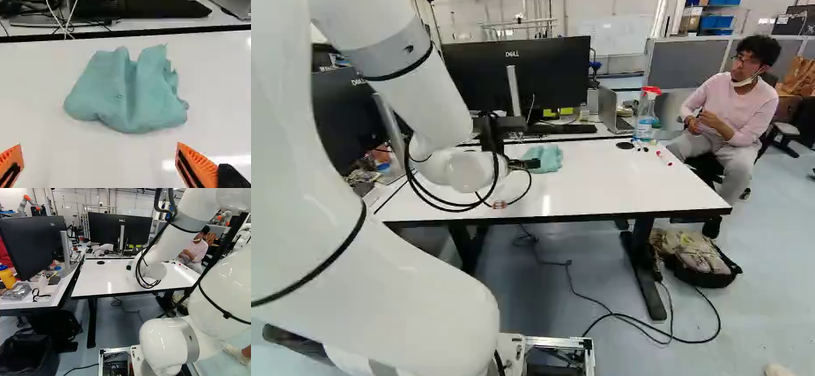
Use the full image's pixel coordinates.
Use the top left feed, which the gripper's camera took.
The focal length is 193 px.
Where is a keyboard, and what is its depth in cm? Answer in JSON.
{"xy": [143, 9], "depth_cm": 60.6}
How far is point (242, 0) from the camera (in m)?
0.582
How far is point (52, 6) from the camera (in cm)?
54.3
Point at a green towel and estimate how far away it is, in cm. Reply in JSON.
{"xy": [125, 94], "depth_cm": 34.1}
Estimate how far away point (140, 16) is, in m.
0.609
